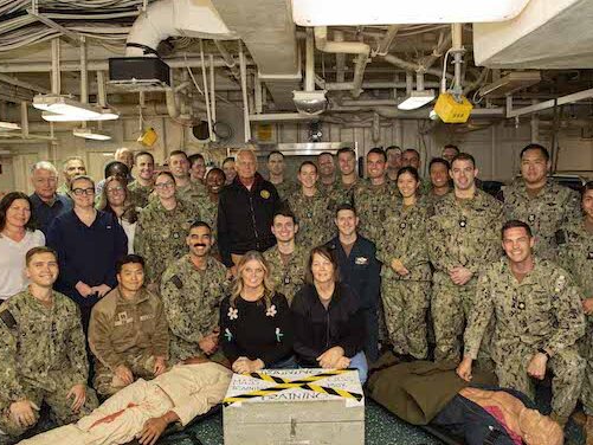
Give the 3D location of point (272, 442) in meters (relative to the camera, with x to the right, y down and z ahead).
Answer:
(-0.13, 1.23, 2.76)

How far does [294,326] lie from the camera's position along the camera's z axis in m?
3.52

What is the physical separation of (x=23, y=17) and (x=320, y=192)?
111 inches

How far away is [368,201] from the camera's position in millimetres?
4653

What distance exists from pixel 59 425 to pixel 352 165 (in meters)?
3.33

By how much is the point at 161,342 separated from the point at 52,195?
1.76 meters

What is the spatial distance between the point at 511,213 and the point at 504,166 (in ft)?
16.5

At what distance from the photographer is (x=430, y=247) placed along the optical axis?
3895mm

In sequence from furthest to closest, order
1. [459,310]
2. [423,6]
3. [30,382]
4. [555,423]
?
[459,310]
[30,382]
[555,423]
[423,6]

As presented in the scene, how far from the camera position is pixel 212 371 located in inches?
139

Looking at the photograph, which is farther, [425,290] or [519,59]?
[425,290]

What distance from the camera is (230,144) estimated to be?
7.72 meters

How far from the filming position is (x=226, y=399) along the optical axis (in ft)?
9.15

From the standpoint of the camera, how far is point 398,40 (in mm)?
4985

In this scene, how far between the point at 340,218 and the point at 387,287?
71cm

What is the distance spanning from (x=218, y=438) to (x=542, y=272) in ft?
7.79

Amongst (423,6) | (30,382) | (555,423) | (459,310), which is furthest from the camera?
(459,310)

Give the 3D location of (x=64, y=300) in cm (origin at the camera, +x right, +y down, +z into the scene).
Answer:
(-156, 52, 336)

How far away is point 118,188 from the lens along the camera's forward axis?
431 cm

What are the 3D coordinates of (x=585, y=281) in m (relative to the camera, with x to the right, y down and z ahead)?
(2.07, 0.42, 3.49)

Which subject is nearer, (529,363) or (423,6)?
(423,6)

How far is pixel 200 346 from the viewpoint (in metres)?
3.75
